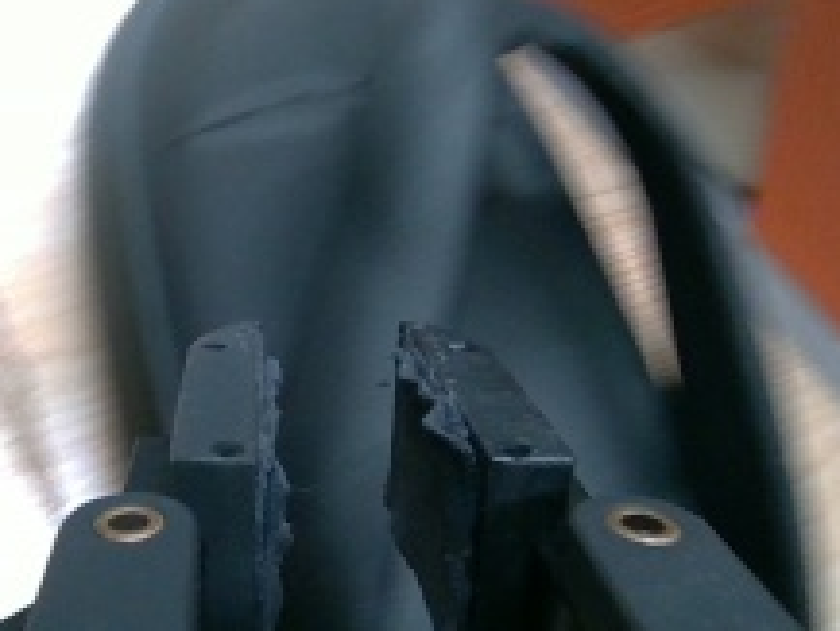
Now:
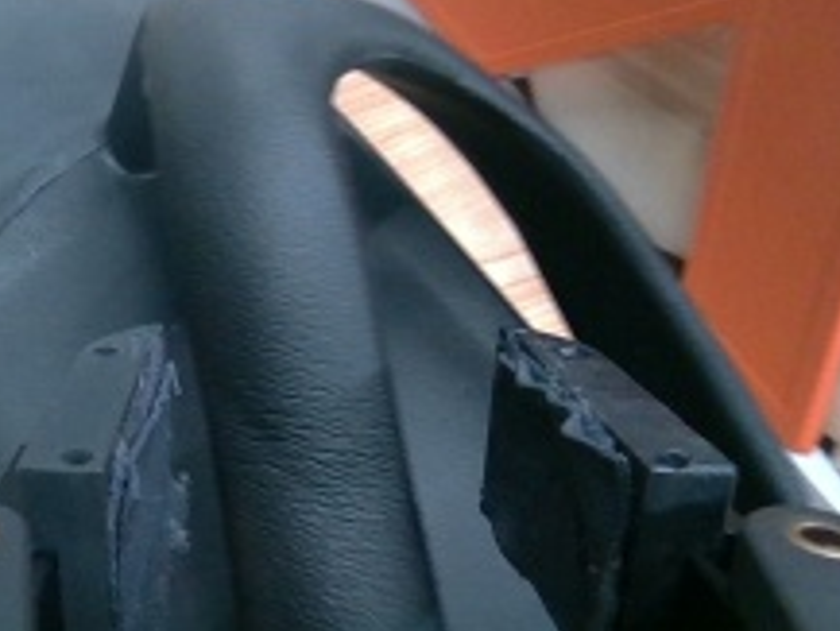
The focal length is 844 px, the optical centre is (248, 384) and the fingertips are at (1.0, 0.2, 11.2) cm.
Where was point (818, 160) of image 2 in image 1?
out of view
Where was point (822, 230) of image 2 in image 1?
out of view
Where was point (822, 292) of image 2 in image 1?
out of view
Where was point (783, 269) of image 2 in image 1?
[839, 184]
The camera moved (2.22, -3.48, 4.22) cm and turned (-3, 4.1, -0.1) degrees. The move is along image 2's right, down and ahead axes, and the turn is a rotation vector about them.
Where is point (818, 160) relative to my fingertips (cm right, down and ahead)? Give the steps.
Same point in image 1: out of view, so can't triangulate
Depth by eye ~ 14.7 cm
Right of the camera ~ 10.1 cm
Down from the camera ~ -3.9 cm
Offset = (right, down, depth) - fingertips = (10.1, -3.9, 14.7) - (1.0, 0.2, 11.2) = (9.1, -4.1, 3.5) cm
Between the fingers? no
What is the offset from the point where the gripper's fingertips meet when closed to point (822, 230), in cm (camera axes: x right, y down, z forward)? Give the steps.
Same point in image 1: out of view, so can't triangulate
Depth by eye ~ 15.1 cm
Right of the camera = (x - centre x) * depth / focal length = (822 - 248) * 15.1 / 844 = 10.3 cm
Down from the camera = (y - centre y) * depth / focal length = (230 - 384) * 15.1 / 844 = -2.8 cm
Offset = (right, down, depth) - fingertips = (10.3, -2.8, 15.1) - (1.0, 0.2, 11.2) = (9.3, -3.0, 3.9) cm
Between the fingers? no
